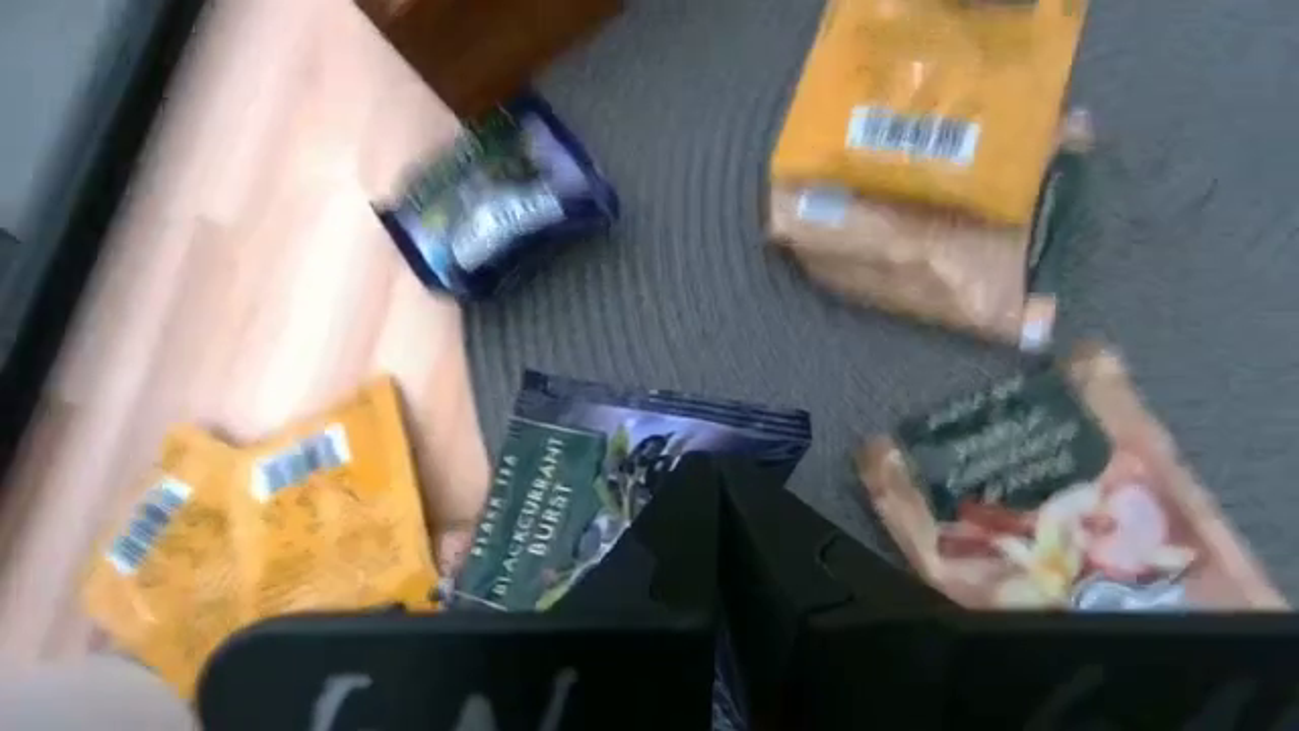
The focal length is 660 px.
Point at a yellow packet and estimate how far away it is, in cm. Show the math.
Position in the image: (922, 120)
Edge pixels: (804, 69), (1058, 114)
Apparent size = sqrt((1058 - 804)**2 + (114 - 69)**2) = 258 px
Real size ~ 6.5 cm
Depth = focal length * real size / apparent size = 660 * 6.5 / 258 = 16.6 cm
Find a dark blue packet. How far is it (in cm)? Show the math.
Position in the image: (512, 195)
Edge pixels: (406, 258), (583, 149)
Apparent size = sqrt((583 - 406)**2 + (258 - 149)**2) = 208 px
Real size ~ 6.2 cm
Depth = focal length * real size / apparent size = 660 * 6.2 / 208 = 19.7 cm
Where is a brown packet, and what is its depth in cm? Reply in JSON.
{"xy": [1048, 510], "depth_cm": 14.3}
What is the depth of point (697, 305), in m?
0.183
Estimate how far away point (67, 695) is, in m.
0.176
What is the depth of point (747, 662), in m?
0.081
